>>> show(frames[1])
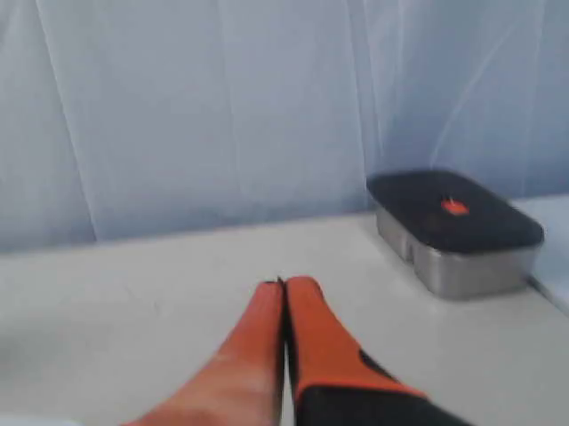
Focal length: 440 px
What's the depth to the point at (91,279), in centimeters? about 60.5 centimeters
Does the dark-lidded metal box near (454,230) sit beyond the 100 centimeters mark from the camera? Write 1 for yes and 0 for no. 0
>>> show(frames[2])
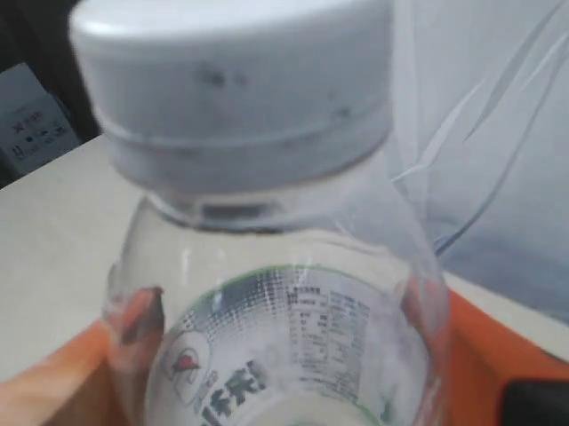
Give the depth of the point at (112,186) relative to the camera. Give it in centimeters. about 71.2 centimeters
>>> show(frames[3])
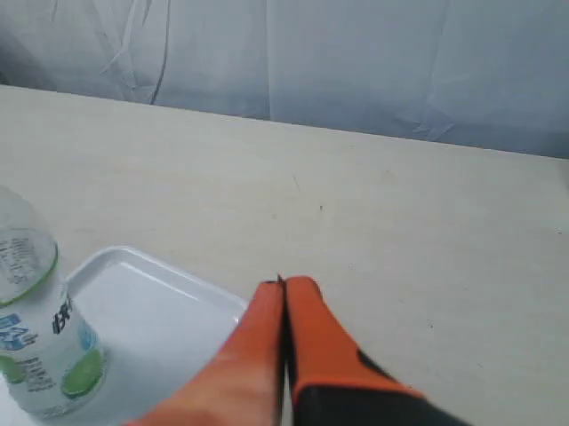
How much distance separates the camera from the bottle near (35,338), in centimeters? about 27.9 centimeters
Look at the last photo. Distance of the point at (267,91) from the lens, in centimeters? about 73.2 centimeters
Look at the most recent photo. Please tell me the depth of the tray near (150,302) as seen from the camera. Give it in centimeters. about 43.0 centimeters
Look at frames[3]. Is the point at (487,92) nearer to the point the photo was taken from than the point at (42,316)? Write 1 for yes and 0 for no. 0
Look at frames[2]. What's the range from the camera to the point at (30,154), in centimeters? about 154.5 centimeters
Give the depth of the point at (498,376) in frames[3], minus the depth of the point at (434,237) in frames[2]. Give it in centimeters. -13.1 centimeters
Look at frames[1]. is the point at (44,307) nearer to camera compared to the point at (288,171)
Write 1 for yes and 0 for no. 1
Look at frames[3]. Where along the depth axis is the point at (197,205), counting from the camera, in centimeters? about 54.1 centimeters
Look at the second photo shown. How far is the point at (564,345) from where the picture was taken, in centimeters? about 36.2 centimeters
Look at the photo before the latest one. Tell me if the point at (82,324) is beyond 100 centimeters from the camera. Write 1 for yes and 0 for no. 0
